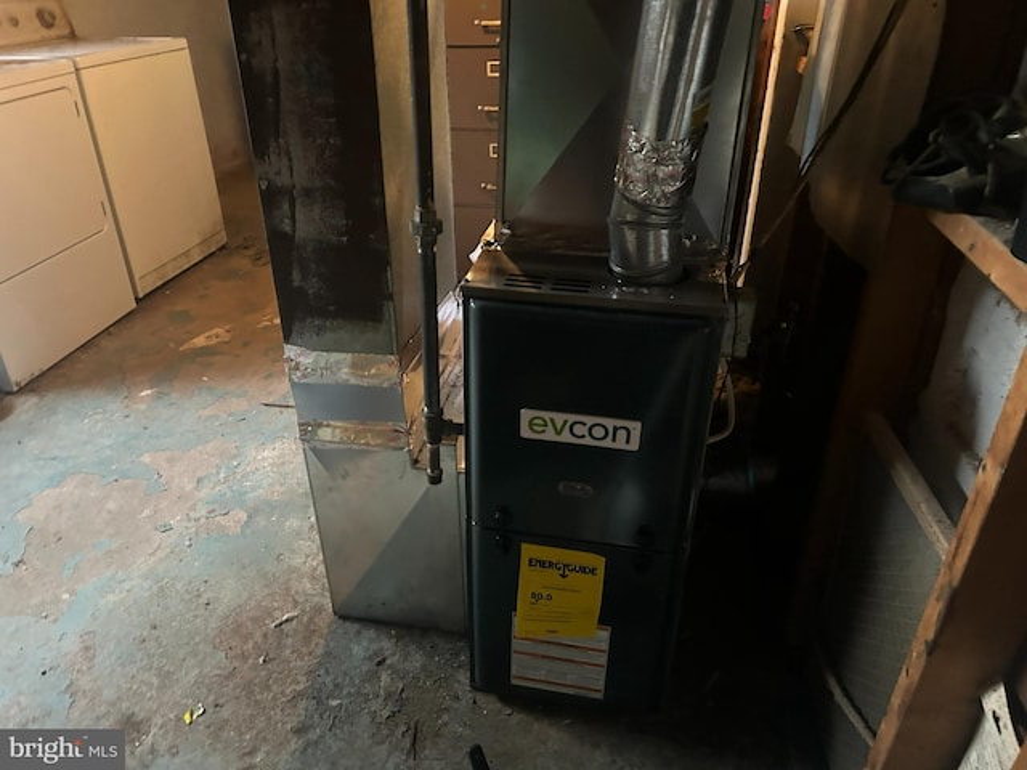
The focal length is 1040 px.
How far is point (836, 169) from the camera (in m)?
1.74
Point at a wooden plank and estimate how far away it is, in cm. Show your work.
Location: (910, 483)
Edge pixels: (868, 413), (947, 551)
Span in pixels = sqrt((947 - 868)**2 + (551 - 413)**2) = 159 px
Physical span ~ 25.1 cm
Depth = focal length * physical span / span in pixels = 1040 * 25.1 / 159 = 164.2 cm
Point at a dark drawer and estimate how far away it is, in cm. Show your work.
Location: (474, 87)
Edge pixels: (472, 48), (475, 127)
Span in pixels = sqrt((475 - 472)**2 + (127 - 48)**2) = 79 px
Physical span ~ 25.9 cm
Depth = focal length * physical span / span in pixels = 1040 * 25.9 / 79 = 341.0 cm
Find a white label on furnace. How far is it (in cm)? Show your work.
Location: (580, 430)
Edge pixels: (520, 422), (641, 437)
Span in pixels = sqrt((641 - 520)**2 + (437 - 422)**2) = 122 px
Physical span ~ 19.4 cm
Depth = focal length * physical span / span in pixels = 1040 * 19.4 / 122 = 165.4 cm
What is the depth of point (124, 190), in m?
3.66
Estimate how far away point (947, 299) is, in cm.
170.2
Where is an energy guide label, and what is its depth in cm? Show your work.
Location: (559, 592)
Edge pixels: (551, 637), (565, 549)
Span in pixels = sqrt((565 - 551)**2 + (637 - 549)**2) = 89 px
Physical span ~ 16.0 cm
Depth = focal length * physical span / span in pixels = 1040 * 16.0 / 89 = 187.0 cm
